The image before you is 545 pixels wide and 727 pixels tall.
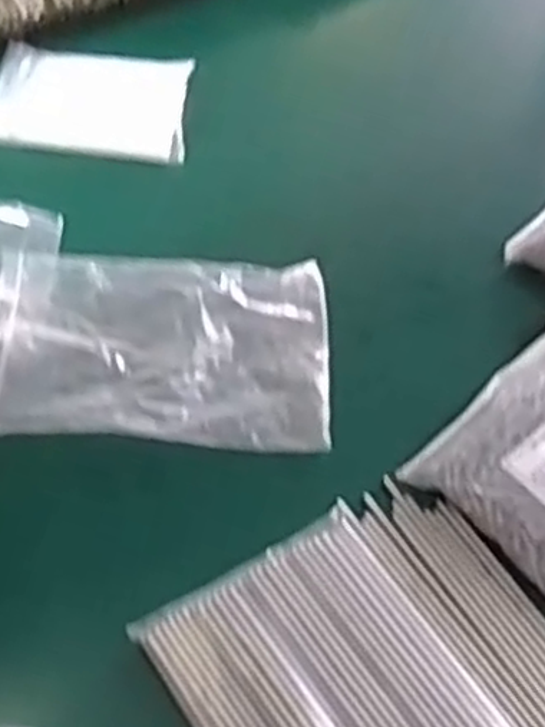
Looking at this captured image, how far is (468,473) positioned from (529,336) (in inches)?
5.72

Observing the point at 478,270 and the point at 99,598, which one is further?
the point at 478,270

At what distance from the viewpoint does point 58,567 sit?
30.15 inches

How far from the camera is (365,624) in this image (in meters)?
0.71

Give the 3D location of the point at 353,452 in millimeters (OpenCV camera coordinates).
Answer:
(62, 70, 791)

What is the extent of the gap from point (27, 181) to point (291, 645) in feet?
1.75

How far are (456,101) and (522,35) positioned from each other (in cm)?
14.1

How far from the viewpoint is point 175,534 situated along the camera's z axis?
765mm

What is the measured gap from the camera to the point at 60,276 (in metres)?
0.88

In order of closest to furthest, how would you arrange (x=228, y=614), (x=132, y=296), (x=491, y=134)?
1. (x=228, y=614)
2. (x=132, y=296)
3. (x=491, y=134)

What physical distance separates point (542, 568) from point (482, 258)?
315 mm

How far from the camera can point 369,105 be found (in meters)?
1.13

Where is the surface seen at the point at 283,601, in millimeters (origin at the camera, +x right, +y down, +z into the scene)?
(6, 168, 704)

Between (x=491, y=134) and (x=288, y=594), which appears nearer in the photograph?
(x=288, y=594)

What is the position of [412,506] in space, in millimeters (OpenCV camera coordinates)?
(104, 109, 768)

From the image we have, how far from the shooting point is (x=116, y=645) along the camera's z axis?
0.75 metres

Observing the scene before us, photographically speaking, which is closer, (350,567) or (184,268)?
(350,567)

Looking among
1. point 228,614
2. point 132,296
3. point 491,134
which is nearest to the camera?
point 228,614

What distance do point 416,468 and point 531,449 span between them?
8.4 cm

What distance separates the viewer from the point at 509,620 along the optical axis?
2.385 ft

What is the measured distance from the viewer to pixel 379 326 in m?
0.88

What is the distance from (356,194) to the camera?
1.01m

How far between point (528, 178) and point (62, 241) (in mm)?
471
